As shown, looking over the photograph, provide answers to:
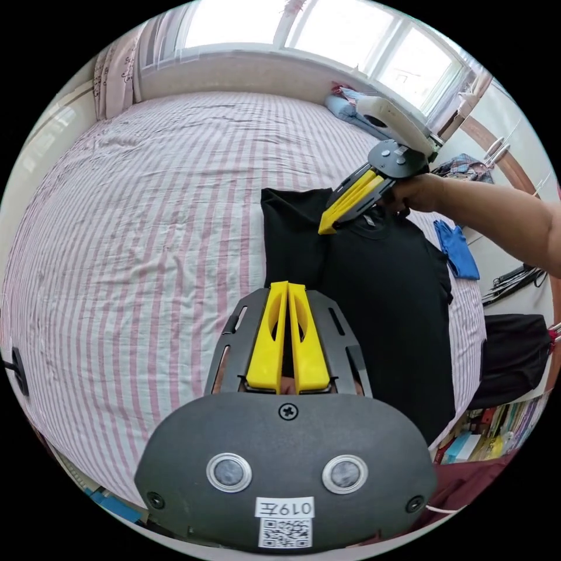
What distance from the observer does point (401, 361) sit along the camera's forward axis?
26.2cm

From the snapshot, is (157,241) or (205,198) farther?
(205,198)

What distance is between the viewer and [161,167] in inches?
11.56

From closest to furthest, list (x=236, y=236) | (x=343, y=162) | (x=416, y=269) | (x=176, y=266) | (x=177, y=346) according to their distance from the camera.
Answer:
1. (x=177, y=346)
2. (x=176, y=266)
3. (x=236, y=236)
4. (x=416, y=269)
5. (x=343, y=162)

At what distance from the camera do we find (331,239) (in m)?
0.31

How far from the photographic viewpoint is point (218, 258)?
262 mm

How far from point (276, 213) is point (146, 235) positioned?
10.31 inches

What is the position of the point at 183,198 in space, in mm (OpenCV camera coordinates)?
(-216, -186, 287)

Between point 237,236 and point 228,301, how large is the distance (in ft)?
0.39

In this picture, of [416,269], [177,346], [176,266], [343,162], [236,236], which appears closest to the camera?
[177,346]

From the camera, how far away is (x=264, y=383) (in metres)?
0.06

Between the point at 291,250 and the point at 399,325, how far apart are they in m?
0.27

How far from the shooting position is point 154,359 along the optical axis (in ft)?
0.61

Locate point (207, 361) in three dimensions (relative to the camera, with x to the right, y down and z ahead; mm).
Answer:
(-110, 110, 207)

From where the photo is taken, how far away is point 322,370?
6.5 cm

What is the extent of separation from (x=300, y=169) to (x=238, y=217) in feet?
0.80

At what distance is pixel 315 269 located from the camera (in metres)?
0.28

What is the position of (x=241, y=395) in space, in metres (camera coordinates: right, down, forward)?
(-0.015, 0.040, 0.050)

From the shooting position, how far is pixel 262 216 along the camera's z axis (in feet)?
1.01

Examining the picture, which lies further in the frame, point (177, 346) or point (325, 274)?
point (325, 274)

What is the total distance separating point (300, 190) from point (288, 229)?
136 mm

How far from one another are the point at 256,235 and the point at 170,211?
0.20 m

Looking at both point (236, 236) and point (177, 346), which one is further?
point (236, 236)
